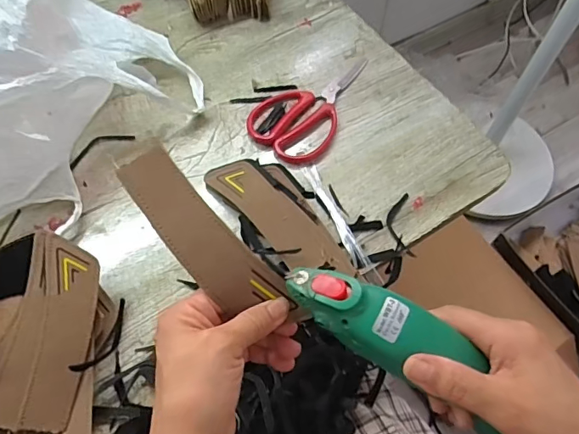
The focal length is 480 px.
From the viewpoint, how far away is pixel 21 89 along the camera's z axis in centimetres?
43.0

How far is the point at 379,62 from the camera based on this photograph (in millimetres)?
631

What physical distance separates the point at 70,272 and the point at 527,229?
1044 mm

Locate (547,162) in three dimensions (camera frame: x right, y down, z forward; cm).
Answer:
(64.2, -13.7, 119.0)

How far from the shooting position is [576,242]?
106.9 cm

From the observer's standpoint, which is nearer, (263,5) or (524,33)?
(263,5)

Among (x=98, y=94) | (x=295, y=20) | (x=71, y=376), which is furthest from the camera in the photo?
(x=295, y=20)

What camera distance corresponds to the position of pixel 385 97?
0.600 m

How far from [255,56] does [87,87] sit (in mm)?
215

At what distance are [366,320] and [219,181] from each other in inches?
10.85

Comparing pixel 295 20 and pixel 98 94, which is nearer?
pixel 98 94

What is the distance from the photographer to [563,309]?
0.930 metres

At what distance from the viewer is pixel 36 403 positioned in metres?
0.377

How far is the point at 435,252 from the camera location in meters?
1.030

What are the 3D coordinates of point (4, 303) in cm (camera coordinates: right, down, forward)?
(-23.6, 7.1, 40.2)

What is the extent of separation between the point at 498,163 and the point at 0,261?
0.513 metres

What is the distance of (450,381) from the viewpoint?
264 millimetres

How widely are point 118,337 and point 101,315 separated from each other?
2.5cm

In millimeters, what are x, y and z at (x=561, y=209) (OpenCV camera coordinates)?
(687, -18, 1207)

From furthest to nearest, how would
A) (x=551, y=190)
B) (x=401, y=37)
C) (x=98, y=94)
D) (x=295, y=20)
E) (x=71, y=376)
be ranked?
(x=401, y=37), (x=551, y=190), (x=295, y=20), (x=98, y=94), (x=71, y=376)

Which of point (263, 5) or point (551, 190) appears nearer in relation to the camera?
point (263, 5)

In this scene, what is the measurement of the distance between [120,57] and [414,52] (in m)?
1.019

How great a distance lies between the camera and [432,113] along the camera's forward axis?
58.7 centimetres
